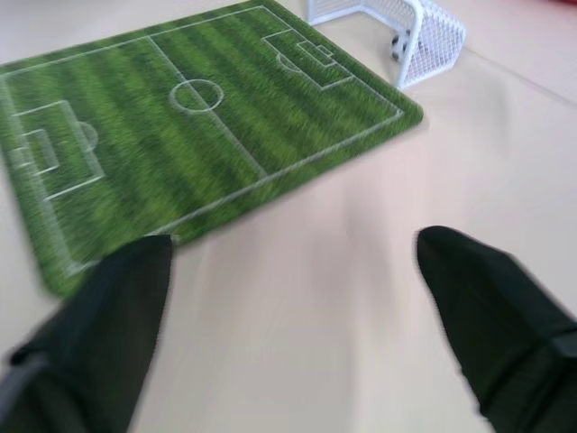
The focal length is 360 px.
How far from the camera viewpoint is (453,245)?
8.3 cm

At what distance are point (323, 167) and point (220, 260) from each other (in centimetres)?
8.2

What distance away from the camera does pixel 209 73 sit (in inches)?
10.35

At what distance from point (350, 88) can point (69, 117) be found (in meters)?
0.188

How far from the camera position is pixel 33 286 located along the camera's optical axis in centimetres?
15.2

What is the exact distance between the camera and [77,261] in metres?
0.157

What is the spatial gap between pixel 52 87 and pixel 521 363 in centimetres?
28.6

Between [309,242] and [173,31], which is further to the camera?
[173,31]

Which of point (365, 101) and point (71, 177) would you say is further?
point (365, 101)

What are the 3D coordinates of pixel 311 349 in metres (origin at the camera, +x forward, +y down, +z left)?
(0.144, 0.054, -0.011)

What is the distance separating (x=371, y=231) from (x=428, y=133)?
95 millimetres

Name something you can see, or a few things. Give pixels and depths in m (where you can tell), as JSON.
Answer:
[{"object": "ball", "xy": [397, 42], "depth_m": 0.269}, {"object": "goal", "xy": [406, 27]}]

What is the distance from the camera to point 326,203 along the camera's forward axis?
19.0 cm

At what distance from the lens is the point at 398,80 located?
258 mm

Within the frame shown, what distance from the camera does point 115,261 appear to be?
76mm

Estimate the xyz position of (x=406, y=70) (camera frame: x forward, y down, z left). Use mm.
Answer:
(251, -103, -87)

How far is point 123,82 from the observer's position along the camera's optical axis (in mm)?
247

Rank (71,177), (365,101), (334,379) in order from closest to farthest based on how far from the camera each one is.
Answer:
(334,379) → (71,177) → (365,101)
